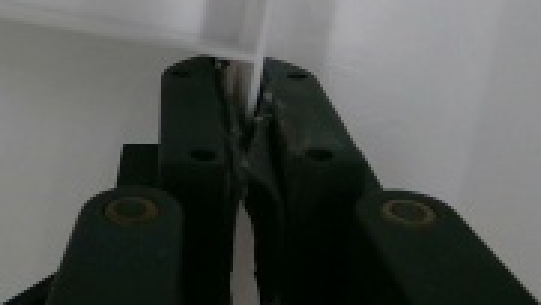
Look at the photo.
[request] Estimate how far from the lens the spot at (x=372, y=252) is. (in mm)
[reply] That's 72 mm.
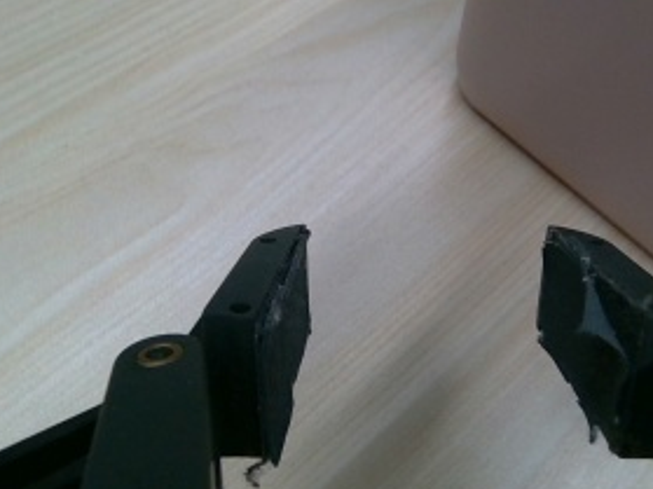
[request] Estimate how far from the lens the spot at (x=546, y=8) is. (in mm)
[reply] That's 124 mm.
